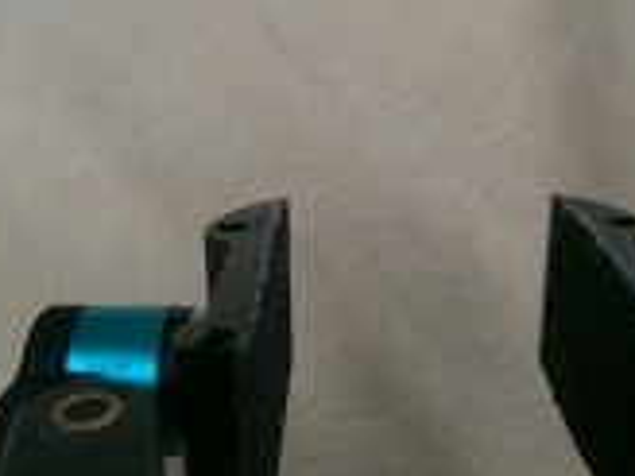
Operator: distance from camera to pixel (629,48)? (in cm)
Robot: 15.4
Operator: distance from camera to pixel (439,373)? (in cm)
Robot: 12.5
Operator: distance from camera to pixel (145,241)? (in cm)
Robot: 13.7
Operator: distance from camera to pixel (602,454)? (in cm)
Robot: 8.5
